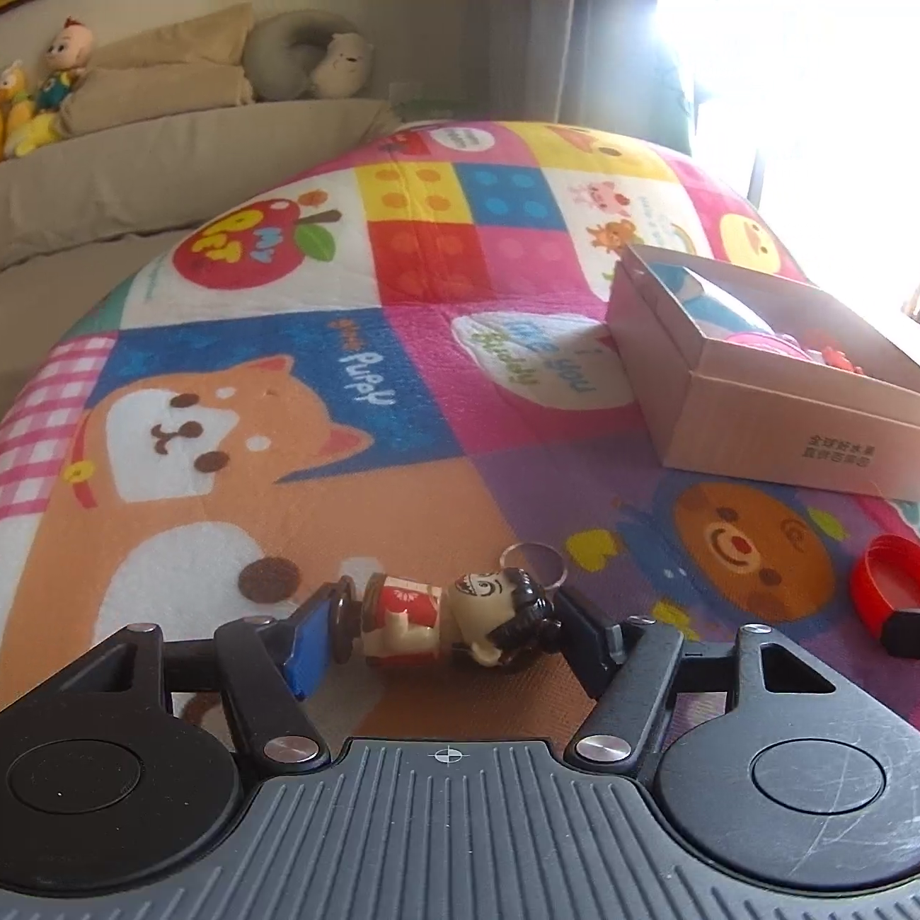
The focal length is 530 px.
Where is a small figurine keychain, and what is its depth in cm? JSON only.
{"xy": [493, 618], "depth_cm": 12.7}
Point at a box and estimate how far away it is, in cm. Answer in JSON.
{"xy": [729, 410], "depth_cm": 21.6}
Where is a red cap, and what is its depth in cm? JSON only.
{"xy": [890, 576], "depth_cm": 18.4}
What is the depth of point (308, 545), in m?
0.191
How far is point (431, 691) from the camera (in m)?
0.147
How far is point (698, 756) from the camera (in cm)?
5.5
